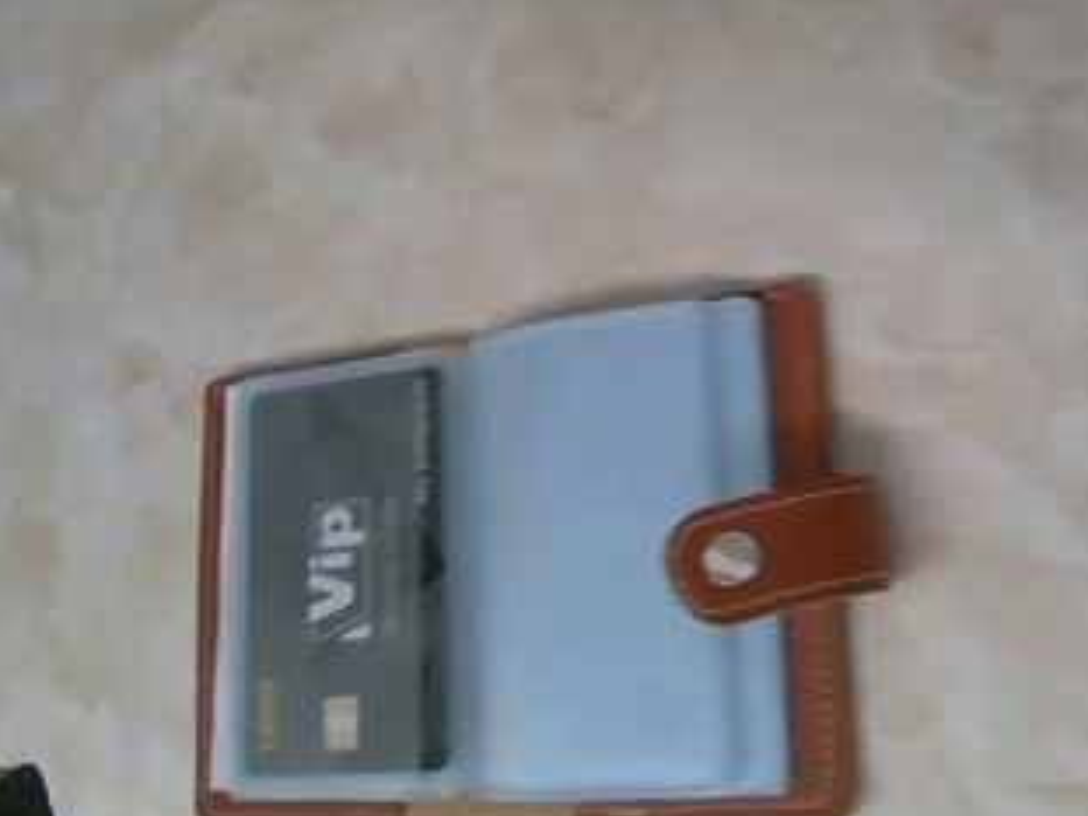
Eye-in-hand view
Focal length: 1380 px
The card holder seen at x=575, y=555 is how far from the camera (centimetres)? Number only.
27.7

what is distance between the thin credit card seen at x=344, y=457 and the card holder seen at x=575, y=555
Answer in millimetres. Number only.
66

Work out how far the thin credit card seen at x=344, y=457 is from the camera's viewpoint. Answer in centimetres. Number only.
30.9

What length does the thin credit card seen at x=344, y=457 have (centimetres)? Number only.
8.5

